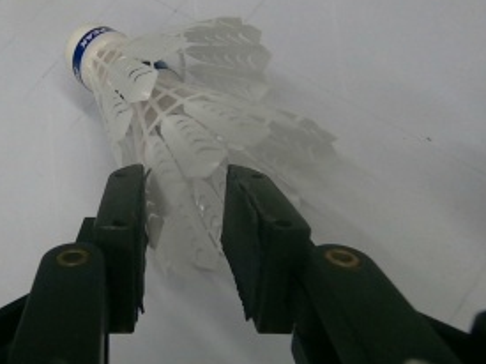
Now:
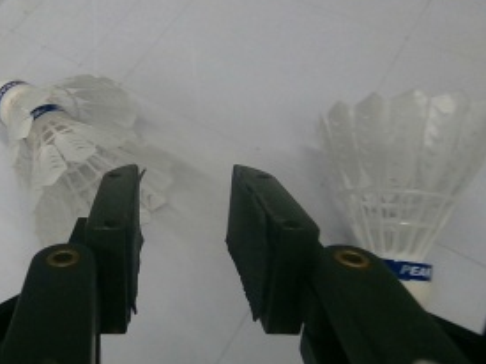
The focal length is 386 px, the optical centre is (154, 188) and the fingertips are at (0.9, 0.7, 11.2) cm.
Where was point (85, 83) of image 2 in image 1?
[210, 35]
